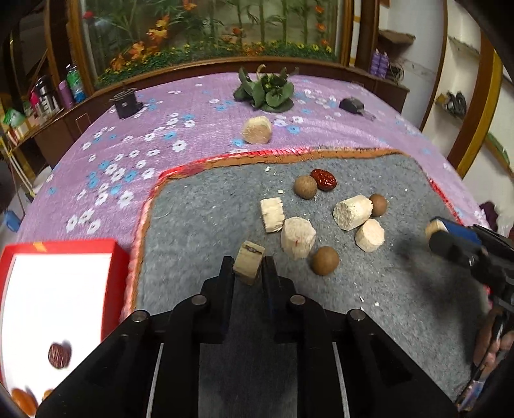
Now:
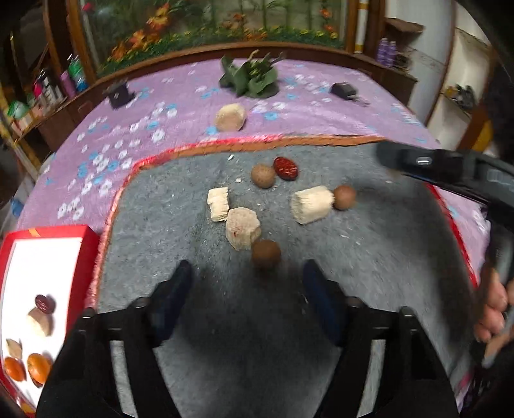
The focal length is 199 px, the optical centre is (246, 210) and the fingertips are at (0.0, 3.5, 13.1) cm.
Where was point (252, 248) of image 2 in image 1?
[310, 256]
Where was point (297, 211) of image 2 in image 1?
[342, 219]
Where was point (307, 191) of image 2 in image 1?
[351, 199]
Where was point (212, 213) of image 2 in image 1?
[266, 223]
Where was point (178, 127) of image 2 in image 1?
[200, 138]
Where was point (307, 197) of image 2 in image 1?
[353, 205]
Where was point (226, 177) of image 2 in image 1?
[267, 189]
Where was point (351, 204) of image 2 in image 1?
[384, 211]
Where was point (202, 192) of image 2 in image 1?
[250, 203]
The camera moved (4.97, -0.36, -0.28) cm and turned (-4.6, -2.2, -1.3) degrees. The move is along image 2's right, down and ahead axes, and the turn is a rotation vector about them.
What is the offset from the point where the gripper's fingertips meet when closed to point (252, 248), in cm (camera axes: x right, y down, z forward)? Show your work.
Match in image 1: (310, 256)
Lens distortion: small
With the camera's turn undone = (310, 256) rotated by (4.6, 2.2, 1.3) degrees = (317, 241)
Parallax in x = 317 - 252 = 65 px
Pixels from centre = 317 - 246 = 71 px
Depth = (focal length * move right - pixels from centre * move ahead) / parallax = (199 * 4.97 - 71 * (-0.28)) / 65 = (989.03 - (-19.88)) / 65 = 1008.91 / 65 = 15.5 cm
Right of the camera = (x - centre x) * depth / focal length = (252 - 246) * 15.5 / 199 = 0.5 cm
Down from the camera = (y - centre y) * depth / focal length = (248 - 210) * 15.5 / 199 = 3.0 cm
From the fingertips = (right, down, depth) - fingertips = (0.5, 3.0, 15.5) - (0.0, 3.5, 13.1) = (0.5, -0.5, 2.4) cm
Would closing now pinch that exact spot? no
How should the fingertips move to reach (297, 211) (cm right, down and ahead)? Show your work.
Match in image 1: (342, 219)
Lens distortion: too large to triangulate
Depth: about 16.1 cm
Right of the camera = (x - centre x) * depth / focal length = (297 - 246) * 16.1 / 199 = 4.1 cm
Down from the camera = (y - centre y) * depth / focal length = (211 - 210) * 16.1 / 199 = 0.1 cm
From the fingertips = (right, down, depth) - fingertips = (4.1, 0.1, 16.1) - (0.0, 3.5, 13.1) = (4.1, -3.4, 3.0) cm
Would closing now pinch that exact spot? no
